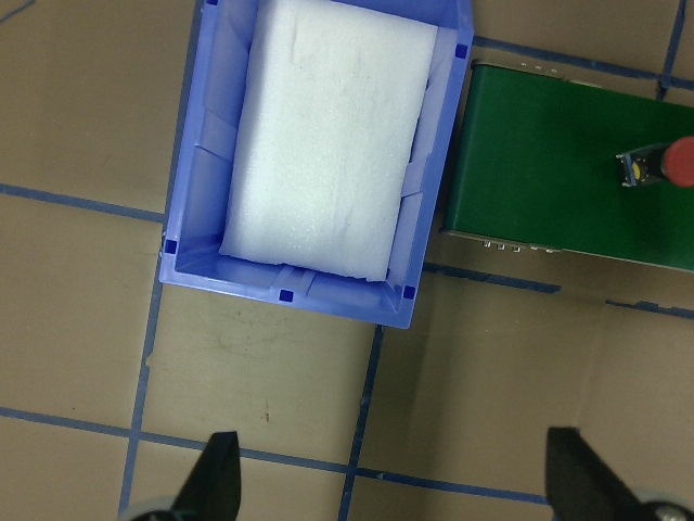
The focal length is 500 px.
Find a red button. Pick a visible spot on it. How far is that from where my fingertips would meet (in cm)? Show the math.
Where the fingertips would meet: pixel (388, 442), depth ≈ 16.0 cm
Red button: pixel (678, 162), depth ≈ 39.7 cm
Forward = object depth − fingertip depth = 39.7 − 16.0 = 23.7 cm
Right of the fingertips ≈ 24.7 cm
Down from the fingertips ≈ -13.7 cm
Straight-line distance = √(forward² + right² + down²) = √(23.7² + 24.7² + (-13.7)²) = 36.9 cm
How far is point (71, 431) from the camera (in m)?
0.544
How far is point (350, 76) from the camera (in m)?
0.484
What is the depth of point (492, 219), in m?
0.460
